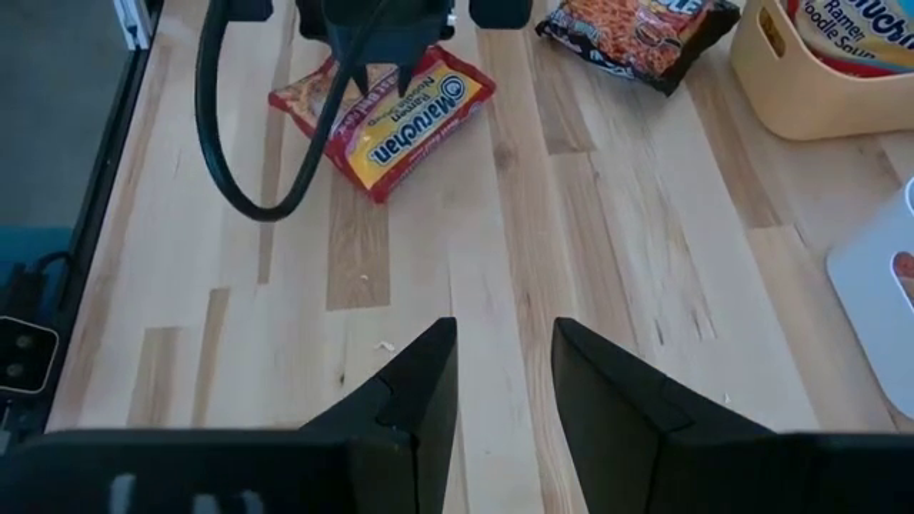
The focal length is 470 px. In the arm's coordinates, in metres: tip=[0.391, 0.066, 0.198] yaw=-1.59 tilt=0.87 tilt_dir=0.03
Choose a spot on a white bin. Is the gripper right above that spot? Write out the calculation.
White bin: at (867, 286)
Going straight down, the gripper lands at: (500, 450)
Offset right in the picture ≈ 0.234 m
Offset up in the picture ≈ 0.091 m
Picture right, in the arm's axes = (cos(yaw), sin(yaw)) = (cos(-1.59), sin(-1.59)) = (-0.019, -1.000)
Picture up, in the arm's axes = (-sin(yaw), cos(yaw)) = (1.000, -0.019)
Move = offset right · picture right + offset up · picture up = 0.234 · (-0.019, -1.000) + 0.091 · (1.000, -0.019) = (0.087, -0.236) m
New position = tip + move = (0.391, 0.066) + (0.087, -0.236) = (0.478, -0.170) m
Length of the move = √(0.087² + (-0.236)²) = 0.252 m
Lined up (within 0.02 m)? 0.252 ≥ 0.02, so no
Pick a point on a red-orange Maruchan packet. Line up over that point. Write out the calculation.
Red-orange Maruchan packet: at (392, 127)
Going straight down, the gripper lands at: (500, 450)
Offset right in the picture ≈ -0.073 m
Offset up in the picture ≈ 0.223 m
Picture right, in the arm's axes = (cos(yaw), sin(yaw)) = (cos(-1.59), sin(-1.59)) = (-0.019, -1.000)
Picture up, in the arm's axes = (-sin(yaw), cos(yaw)) = (1.000, -0.019)
Move = offset right · picture right + offset up · picture up = -0.073 · (-0.019, -1.000) + 0.223 · (1.000, -0.019) = (0.224, 0.069) m
New position = tip + move = (0.391, 0.066) + (0.224, 0.069) = (0.615, 0.135) m
Length of the move = √(0.224² + 0.069²) = 0.234 m
Lined up before the move (within 0.02 m)? 0.234 ≥ 0.02, so no
